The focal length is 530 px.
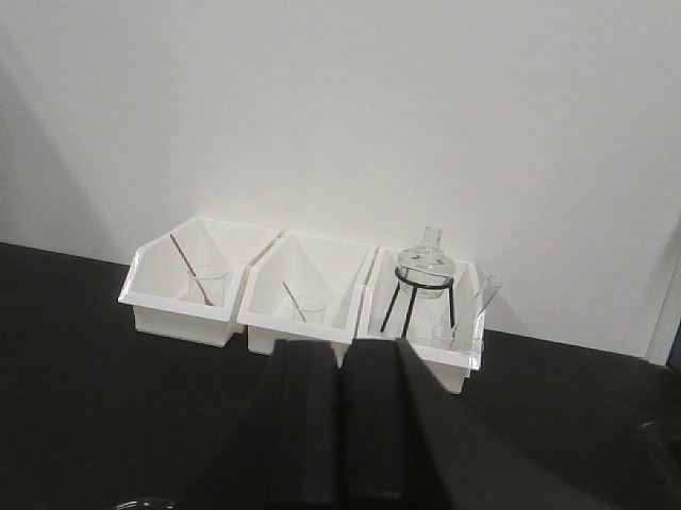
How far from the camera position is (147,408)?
1.860 ft

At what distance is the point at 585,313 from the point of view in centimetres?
82.5

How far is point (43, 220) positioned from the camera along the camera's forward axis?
931mm

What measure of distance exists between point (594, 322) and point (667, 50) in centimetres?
40.5

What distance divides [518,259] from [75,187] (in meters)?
0.746

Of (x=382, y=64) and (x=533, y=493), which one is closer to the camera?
(x=533, y=493)

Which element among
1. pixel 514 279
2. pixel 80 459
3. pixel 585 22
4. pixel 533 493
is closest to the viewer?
pixel 533 493

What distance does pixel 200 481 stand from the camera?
72 mm

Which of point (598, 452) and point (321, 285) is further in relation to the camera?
point (321, 285)

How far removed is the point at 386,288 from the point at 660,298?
1.369 feet

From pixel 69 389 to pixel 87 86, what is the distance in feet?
1.640

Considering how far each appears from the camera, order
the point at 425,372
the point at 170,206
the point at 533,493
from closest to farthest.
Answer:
the point at 533,493, the point at 425,372, the point at 170,206

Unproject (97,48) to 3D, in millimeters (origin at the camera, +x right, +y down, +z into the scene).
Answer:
(-380, -298, 825)

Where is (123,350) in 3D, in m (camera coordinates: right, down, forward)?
(-0.275, 0.143, 0.671)

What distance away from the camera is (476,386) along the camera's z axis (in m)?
0.693

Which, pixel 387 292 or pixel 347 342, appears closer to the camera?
pixel 347 342

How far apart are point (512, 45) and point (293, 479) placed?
0.763 m

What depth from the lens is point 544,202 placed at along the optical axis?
0.786 metres

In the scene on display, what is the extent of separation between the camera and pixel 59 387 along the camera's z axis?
58.3 cm

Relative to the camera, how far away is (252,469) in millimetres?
75

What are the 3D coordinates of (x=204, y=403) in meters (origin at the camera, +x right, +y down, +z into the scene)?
(-0.151, 0.184, 0.587)

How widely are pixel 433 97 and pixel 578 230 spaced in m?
0.295

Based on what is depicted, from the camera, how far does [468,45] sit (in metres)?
0.738
